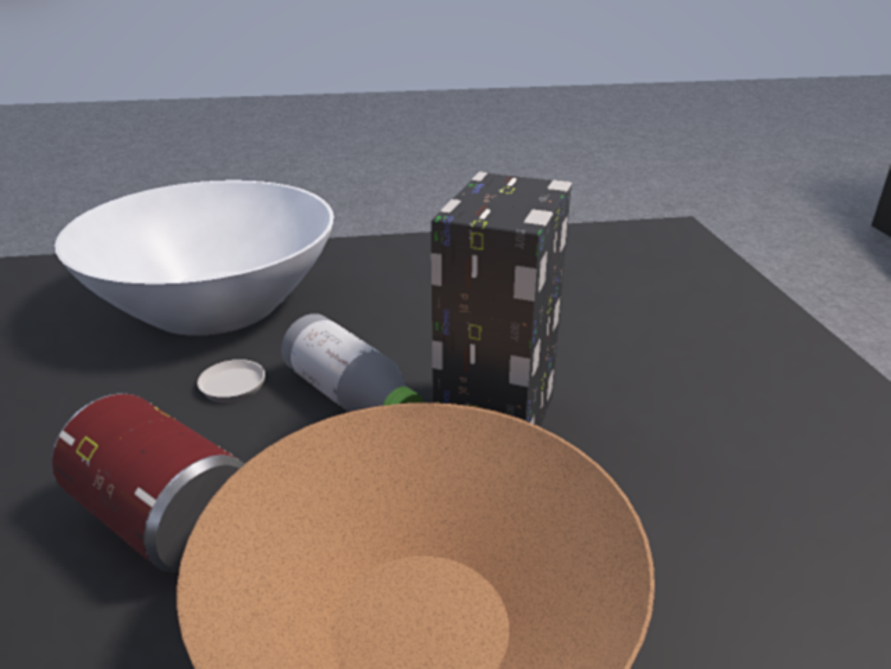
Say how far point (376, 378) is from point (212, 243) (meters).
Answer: 0.35 m
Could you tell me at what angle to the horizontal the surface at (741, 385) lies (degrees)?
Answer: 0 degrees
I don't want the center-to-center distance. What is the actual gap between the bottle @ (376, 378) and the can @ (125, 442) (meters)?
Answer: 0.11 m
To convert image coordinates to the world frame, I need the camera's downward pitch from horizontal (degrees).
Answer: 31 degrees
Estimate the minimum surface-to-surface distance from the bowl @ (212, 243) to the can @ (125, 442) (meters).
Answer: 0.12 m
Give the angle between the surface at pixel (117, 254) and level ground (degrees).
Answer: 53 degrees
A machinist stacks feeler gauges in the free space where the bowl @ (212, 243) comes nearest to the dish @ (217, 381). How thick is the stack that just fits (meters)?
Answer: 0.04 m
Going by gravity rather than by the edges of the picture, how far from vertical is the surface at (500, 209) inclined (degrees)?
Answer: 90 degrees
